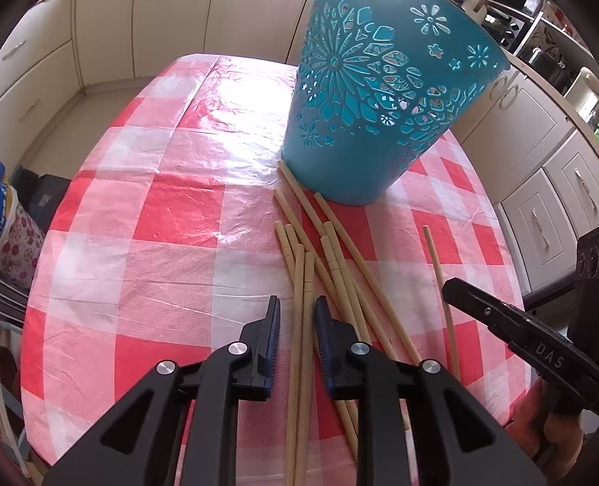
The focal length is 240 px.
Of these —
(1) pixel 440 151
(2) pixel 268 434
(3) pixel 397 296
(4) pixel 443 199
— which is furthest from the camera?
(1) pixel 440 151

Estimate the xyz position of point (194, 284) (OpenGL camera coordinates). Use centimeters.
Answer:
(-5.8, -2.3, -12.1)

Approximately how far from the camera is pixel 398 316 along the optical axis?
0.150 metres

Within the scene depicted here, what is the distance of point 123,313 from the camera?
0.324ft

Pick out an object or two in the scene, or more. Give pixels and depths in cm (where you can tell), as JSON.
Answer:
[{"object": "teal cut-out utensil holder", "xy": [373, 109], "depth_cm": 10.6}, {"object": "patterned bag", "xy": [12, 232]}, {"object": "red-and-white checked tablecloth", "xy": [162, 224], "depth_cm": 13.0}, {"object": "single chopstick", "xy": [434, 262], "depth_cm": 17.9}]

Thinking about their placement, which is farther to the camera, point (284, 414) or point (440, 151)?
point (440, 151)

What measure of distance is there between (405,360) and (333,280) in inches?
3.05

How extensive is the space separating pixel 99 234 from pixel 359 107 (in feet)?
0.567

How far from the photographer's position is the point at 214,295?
0.122 m

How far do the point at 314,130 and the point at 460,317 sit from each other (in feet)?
0.626

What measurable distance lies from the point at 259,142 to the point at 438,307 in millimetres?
204

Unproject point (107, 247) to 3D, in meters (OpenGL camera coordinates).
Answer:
(-0.118, -0.003, -0.110)

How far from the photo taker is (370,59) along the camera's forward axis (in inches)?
3.26

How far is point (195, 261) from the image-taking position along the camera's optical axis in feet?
0.418

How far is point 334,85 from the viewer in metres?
0.105

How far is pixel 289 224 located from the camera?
0.515 ft

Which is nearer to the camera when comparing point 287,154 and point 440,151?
point 287,154

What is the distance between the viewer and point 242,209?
0.154 m
